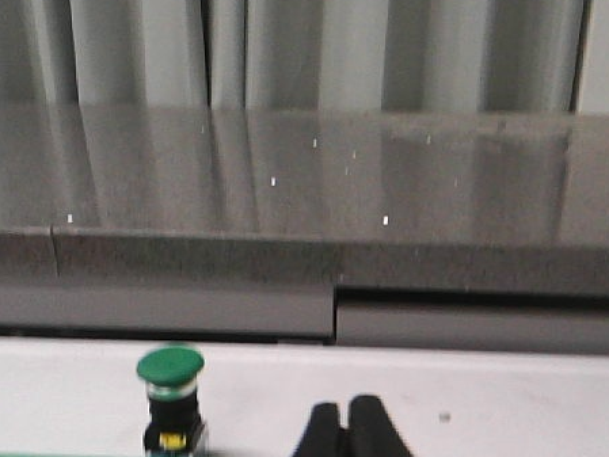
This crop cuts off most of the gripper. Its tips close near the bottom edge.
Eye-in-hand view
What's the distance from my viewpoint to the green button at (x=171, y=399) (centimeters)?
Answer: Around 38.0cm.
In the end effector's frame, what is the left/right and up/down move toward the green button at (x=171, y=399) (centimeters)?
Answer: The gripper should go 10.1cm to the left and 13.2cm down.
